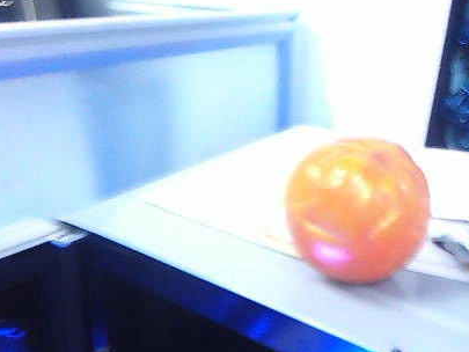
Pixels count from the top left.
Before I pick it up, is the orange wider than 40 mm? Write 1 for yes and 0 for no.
1
